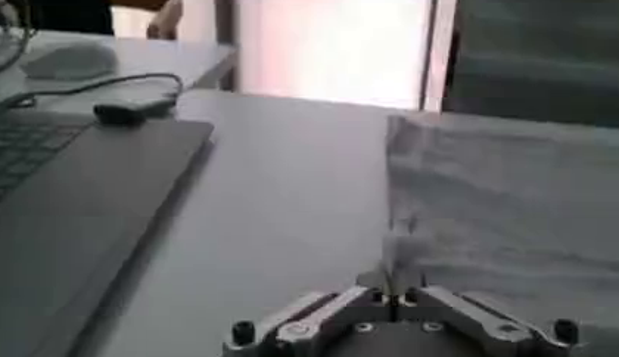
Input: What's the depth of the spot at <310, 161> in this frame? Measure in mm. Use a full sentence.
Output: In camera coordinates, the spot at <310, 161> has a depth of 423 millimetres.
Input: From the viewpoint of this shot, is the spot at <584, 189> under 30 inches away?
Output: Yes
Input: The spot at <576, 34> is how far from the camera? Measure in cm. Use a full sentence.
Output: Relative to the camera, the spot at <576, 34> sits at a depth of 119.8 centimetres.
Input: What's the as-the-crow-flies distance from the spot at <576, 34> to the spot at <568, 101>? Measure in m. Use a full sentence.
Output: The spot at <576, 34> and the spot at <568, 101> sit about 0.216 metres from each other.
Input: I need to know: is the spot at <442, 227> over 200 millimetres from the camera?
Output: Yes
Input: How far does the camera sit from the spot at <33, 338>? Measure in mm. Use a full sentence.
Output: The spot at <33, 338> sits 236 millimetres from the camera.
